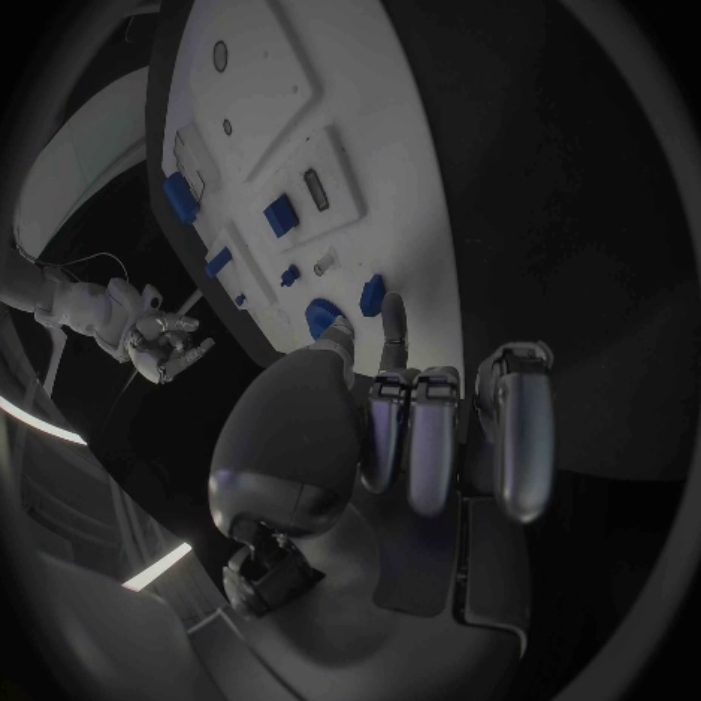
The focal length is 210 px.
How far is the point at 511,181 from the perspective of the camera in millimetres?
70

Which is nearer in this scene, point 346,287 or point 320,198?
point 320,198

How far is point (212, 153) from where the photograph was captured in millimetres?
146

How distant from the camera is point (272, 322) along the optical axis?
1.063ft

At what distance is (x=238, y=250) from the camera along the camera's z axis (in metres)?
0.219

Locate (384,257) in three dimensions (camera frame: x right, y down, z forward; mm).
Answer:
(24, -53, 137)

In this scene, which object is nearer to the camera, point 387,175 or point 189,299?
point 387,175

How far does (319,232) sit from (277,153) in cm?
6.3

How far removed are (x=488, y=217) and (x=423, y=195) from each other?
0.039 meters

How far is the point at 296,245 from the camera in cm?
17.8

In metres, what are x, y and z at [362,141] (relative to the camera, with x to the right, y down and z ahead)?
(0.006, -0.096, 0.092)

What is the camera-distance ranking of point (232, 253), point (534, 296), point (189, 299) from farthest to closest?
point (189, 299) > point (232, 253) > point (534, 296)

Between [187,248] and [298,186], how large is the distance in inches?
19.19

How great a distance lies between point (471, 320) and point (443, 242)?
5.6 centimetres

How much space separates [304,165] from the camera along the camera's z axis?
0.360 feet

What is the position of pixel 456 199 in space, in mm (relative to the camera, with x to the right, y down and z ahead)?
(60, -69, 93)

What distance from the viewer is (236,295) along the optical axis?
1.024ft

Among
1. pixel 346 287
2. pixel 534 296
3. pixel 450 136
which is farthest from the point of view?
pixel 346 287

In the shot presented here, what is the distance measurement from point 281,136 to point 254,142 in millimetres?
29

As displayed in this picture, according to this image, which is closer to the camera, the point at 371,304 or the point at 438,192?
the point at 438,192

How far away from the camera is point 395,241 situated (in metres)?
0.124

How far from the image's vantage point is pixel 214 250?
254 millimetres

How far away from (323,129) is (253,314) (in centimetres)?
32.0
